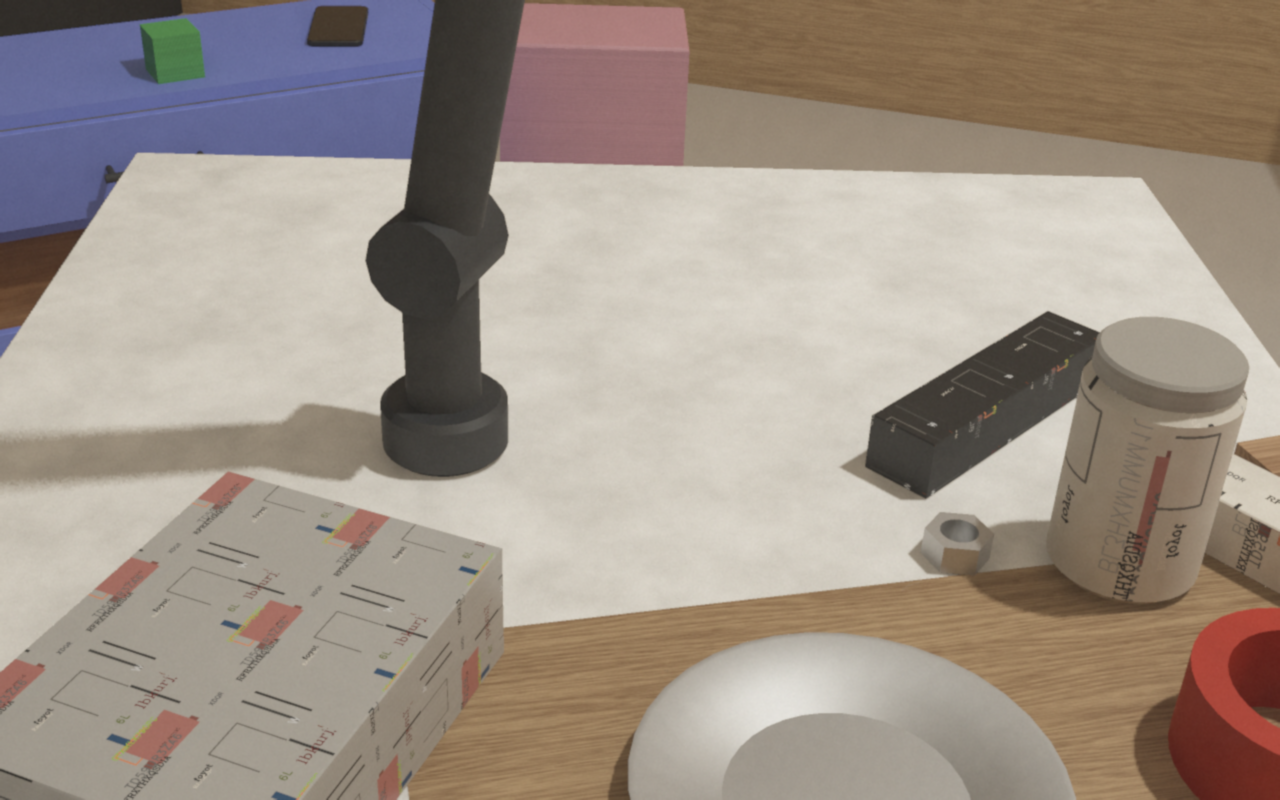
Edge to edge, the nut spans 4 centimetres.
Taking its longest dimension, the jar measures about 15 centimetres.
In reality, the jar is 8 centimetres wide.
